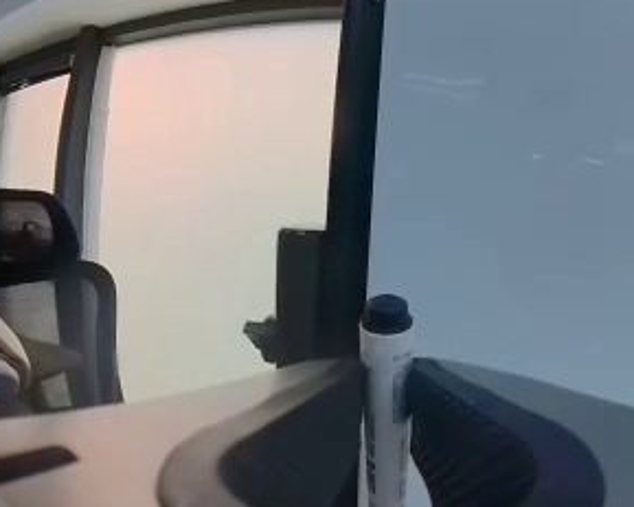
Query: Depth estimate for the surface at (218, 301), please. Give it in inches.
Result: roughly 42 in
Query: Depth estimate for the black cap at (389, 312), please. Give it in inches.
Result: roughly 4 in
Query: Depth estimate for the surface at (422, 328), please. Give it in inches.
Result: roughly 6 in
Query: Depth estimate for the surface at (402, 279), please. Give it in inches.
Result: roughly 6 in
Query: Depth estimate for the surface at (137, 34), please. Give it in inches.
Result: roughly 41 in
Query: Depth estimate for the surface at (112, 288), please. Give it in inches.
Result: roughly 30 in
